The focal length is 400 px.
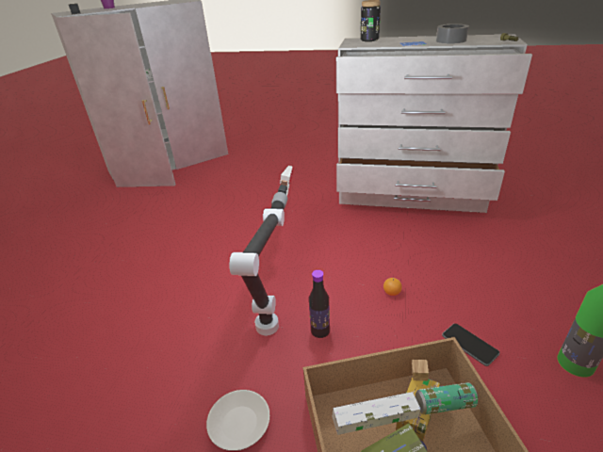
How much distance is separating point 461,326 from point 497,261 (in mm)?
380

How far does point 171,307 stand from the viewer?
135.4 centimetres

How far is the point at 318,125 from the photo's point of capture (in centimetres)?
269.1

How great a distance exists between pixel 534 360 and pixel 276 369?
0.71m

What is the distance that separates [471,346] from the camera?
1146 mm

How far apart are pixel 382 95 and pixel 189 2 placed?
3.620 ft

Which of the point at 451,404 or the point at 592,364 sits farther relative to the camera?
the point at 592,364

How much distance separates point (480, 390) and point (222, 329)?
745 mm

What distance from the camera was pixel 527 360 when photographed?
1106mm

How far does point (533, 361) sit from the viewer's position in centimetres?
110.3

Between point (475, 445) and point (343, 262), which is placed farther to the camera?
point (343, 262)

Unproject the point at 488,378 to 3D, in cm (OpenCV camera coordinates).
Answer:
(49.8, 40.6, 106.8)

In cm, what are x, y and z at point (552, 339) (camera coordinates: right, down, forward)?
(72.6, 32.8, 115.8)

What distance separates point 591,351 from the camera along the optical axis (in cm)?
100.1

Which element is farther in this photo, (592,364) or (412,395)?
(592,364)

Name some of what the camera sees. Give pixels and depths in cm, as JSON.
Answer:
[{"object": "plate", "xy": [237, 420], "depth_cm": 100.6}, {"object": "bottle", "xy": [318, 307], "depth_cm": 113.7}, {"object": "can", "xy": [447, 398], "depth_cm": 90.2}, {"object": "box", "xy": [375, 412], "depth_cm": 88.4}]

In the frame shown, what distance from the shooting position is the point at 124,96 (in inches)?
72.05

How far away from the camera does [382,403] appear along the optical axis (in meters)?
0.90
